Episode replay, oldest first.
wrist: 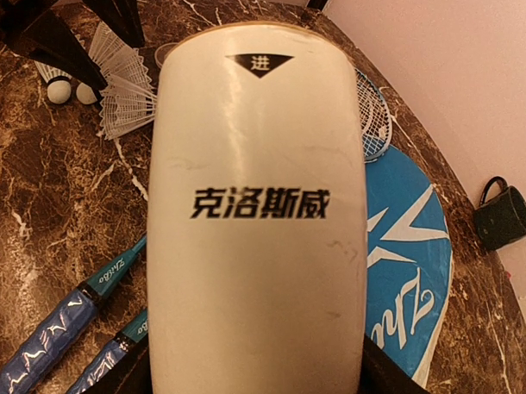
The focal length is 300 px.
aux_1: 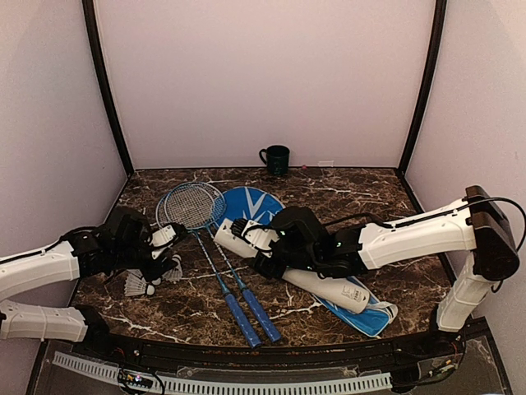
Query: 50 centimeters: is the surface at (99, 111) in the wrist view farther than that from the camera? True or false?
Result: false
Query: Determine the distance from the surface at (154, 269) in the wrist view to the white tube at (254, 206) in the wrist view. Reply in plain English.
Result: roughly 2.7 centimeters
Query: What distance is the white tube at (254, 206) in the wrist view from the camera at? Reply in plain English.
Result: Looks like 5.3 centimeters.
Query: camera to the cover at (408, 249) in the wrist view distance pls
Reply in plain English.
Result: I'd say 30.8 centimeters.
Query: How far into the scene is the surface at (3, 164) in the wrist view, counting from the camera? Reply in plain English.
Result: Somewhere near 20.1 centimeters.
